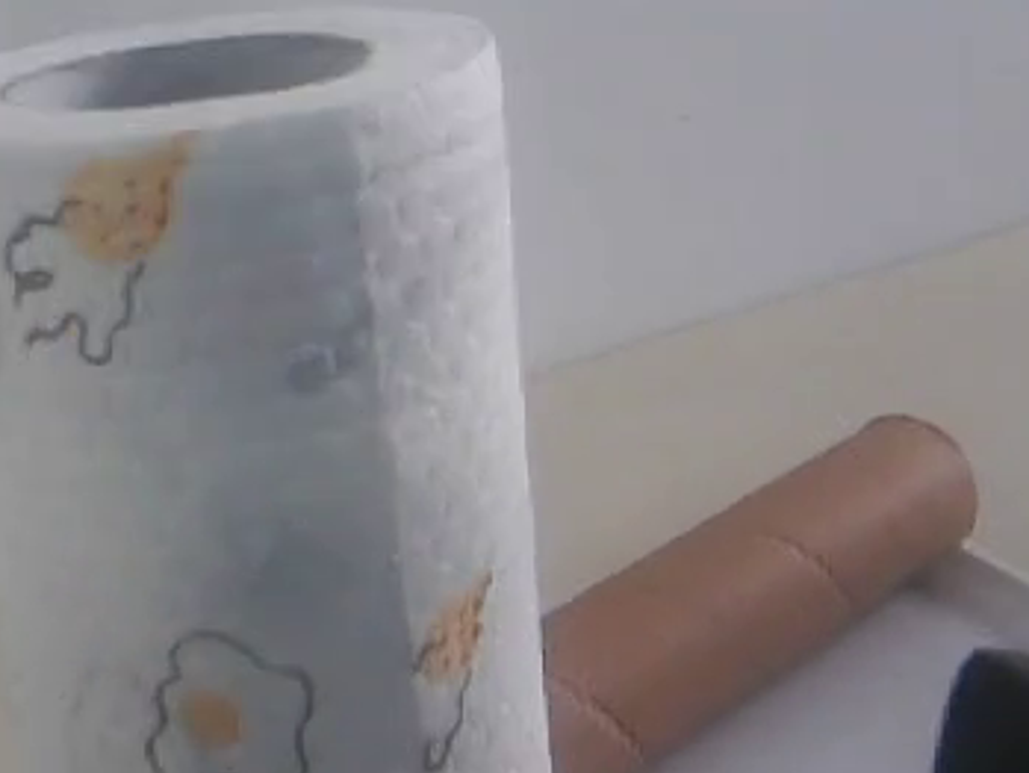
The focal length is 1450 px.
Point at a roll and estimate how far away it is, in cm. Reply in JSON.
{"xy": [204, 249], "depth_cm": 15.9}
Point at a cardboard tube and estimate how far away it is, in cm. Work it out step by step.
Position in the image: (723, 609)
Edges: (691, 534), (785, 670)
Size in pixels = √((785 - 691)² + (670 - 534)²) = 165 px
Real size ≈ 4.9 cm
Depth = focal length × real size / size in pixels = 1450 × 4.9 / 165 = 43.1 cm
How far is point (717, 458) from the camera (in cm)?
60.4
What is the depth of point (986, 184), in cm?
78.8
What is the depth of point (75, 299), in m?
0.162
